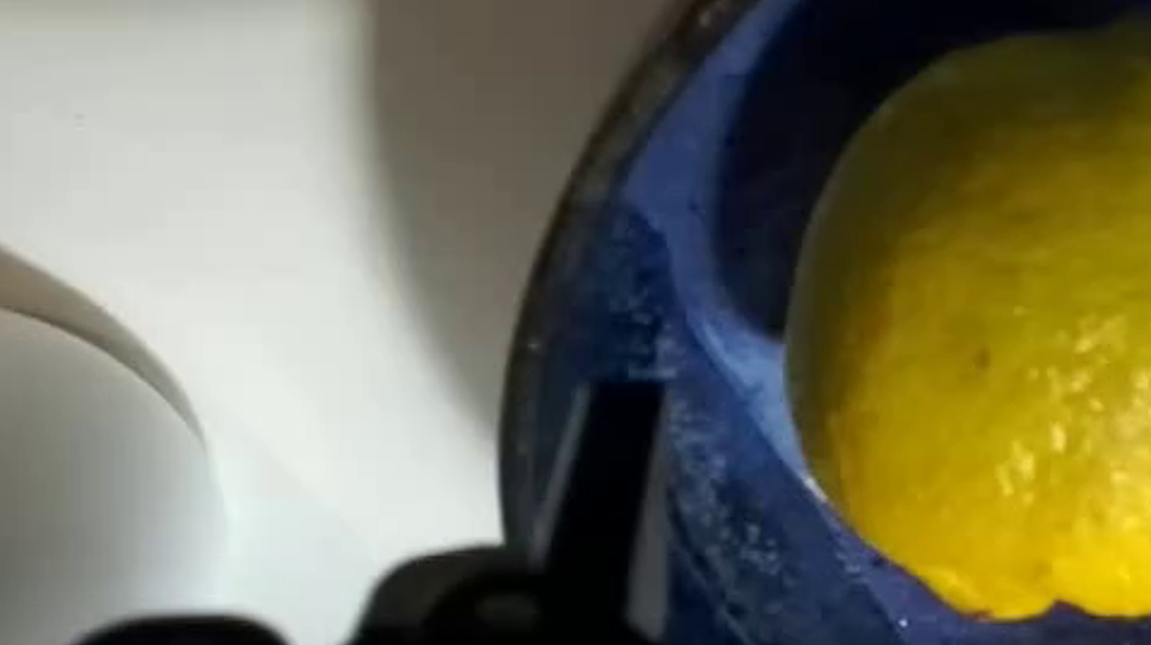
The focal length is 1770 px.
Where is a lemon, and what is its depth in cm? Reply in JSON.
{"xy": [1082, 299], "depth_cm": 19.6}
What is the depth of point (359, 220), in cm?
26.3
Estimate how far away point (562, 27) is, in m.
0.25
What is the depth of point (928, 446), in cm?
20.6
